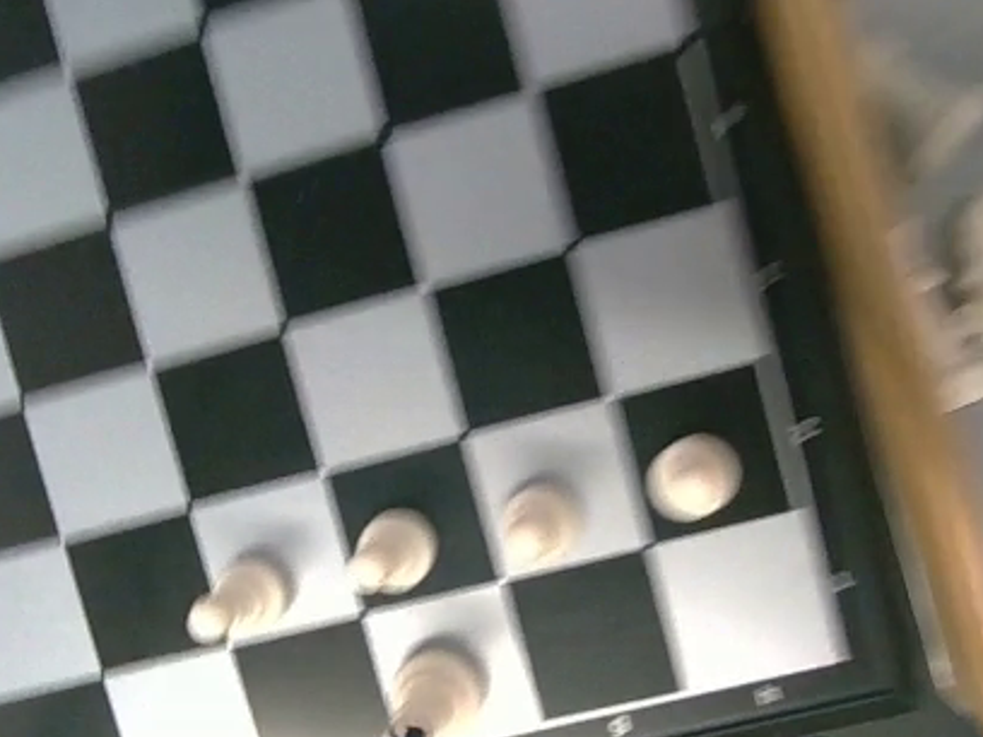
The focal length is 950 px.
What would you say the width of the white pawn located at <396, 550> is? (Unit: centimetres) Reply in plain English.
The white pawn located at <396, 550>: about 1.6 centimetres.

How far is the white pawn located at <396, 550> from the chessboard located at <278, 213>? (Unit: centimetres) Reply in plain English.
Roughly 7.4 centimetres.

